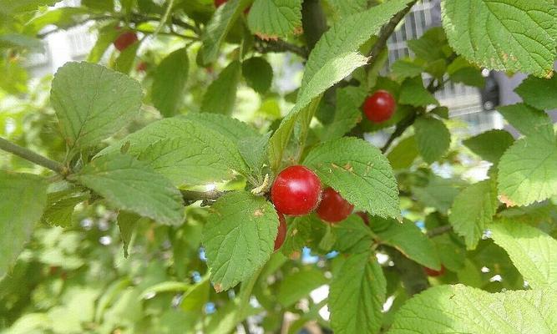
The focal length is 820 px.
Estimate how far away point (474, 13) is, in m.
0.237
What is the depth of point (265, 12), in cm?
25.6
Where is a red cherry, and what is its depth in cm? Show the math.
Position in the image: (296, 191)
Edges: (276, 209), (314, 174)
Size in the image = √((314 − 276)² + (209 − 174)²) = 52 px
True size ≈ 1.3 cm
Depth = focal length × true size ÷ size in the image = 820 × 1.3 ÷ 52 = 20.5 cm
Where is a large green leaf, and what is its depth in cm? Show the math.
Position in the image: (185, 150)
Edges: (105, 149), (240, 157)
Size in the image = √((240 − 105)² + (157 − 149)²) = 135 px
True size ≈ 3.4 cm
Depth = focal length × true size ÷ size in the image = 820 × 3.4 ÷ 135 = 20.7 cm
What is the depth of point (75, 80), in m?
0.190
